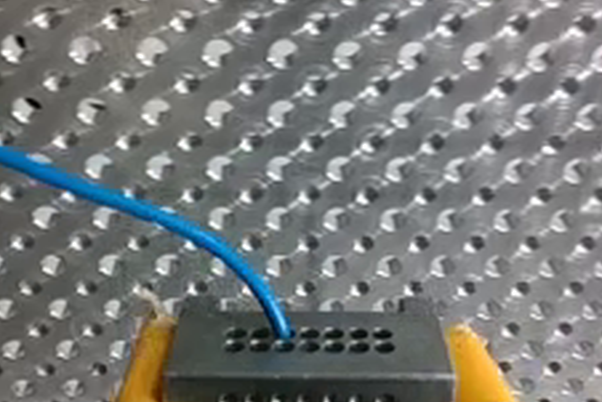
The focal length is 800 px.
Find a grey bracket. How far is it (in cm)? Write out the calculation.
Pixel: (360, 376)
Endpoints: (169, 364), (451, 367)
Apparent size = sqrt((451 - 169)**2 + (367 - 364)**2) = 282 px
Real size ~ 4.3 cm
Distance from the camera = focal length * real size / apparent size = 800 * 4.3 / 282 = 12.2 cm
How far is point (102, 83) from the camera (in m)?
0.249
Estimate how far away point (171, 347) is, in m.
0.127
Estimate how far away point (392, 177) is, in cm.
27.1
